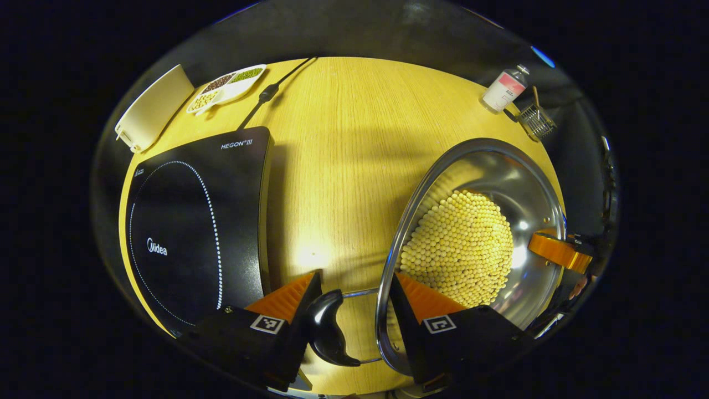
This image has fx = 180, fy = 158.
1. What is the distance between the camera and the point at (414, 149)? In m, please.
0.197 metres
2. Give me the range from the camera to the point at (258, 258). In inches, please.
4.2 inches
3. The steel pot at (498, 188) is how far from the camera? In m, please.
0.163 metres
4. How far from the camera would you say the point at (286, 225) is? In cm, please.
15.9 centimetres
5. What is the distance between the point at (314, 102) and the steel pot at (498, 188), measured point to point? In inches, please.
10.6 inches
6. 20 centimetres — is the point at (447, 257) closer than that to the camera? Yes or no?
Yes
